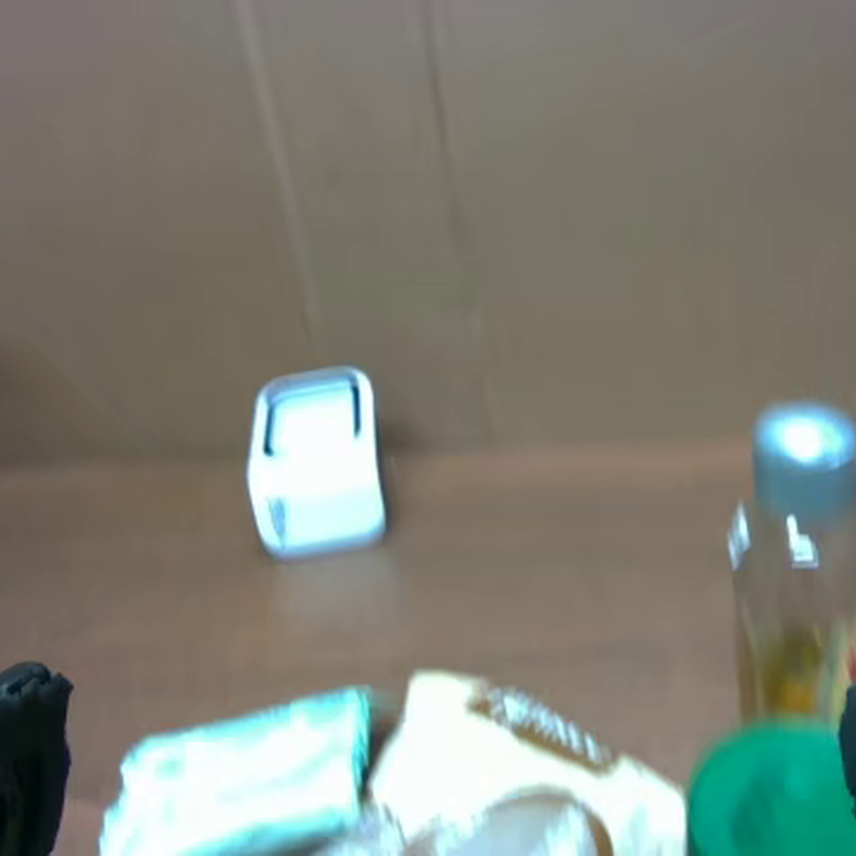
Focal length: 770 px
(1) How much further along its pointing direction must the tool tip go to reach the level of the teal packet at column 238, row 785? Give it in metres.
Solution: 0.156 m.
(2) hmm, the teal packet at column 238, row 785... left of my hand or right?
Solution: Left.
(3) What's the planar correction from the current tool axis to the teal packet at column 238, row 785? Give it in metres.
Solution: 0.099 m left; 0.199 m down.
